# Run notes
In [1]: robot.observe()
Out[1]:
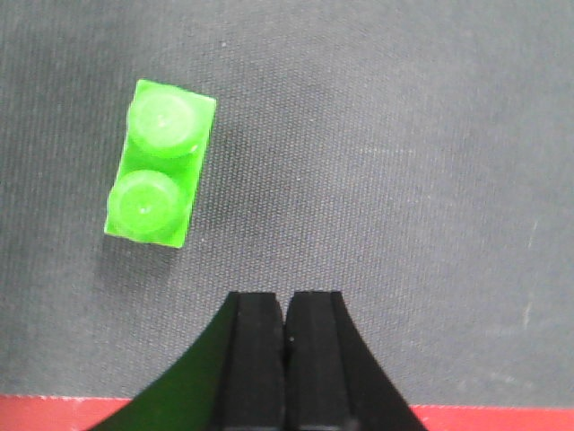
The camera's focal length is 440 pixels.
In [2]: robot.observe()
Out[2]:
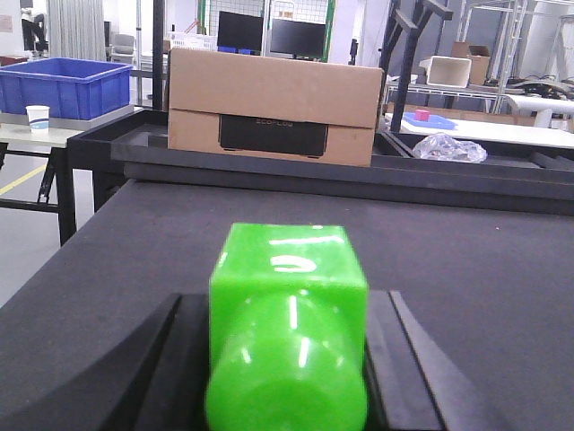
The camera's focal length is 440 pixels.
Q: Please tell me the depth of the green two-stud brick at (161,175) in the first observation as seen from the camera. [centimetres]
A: 17.3 cm, roughly.
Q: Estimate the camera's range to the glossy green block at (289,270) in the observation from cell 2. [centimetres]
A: Its depth is about 9.2 cm.
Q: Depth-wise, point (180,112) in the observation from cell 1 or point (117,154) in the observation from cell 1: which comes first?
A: Point (180,112) in the observation from cell 1 is in front.
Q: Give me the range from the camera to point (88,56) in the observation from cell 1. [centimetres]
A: 21.2 cm or so.
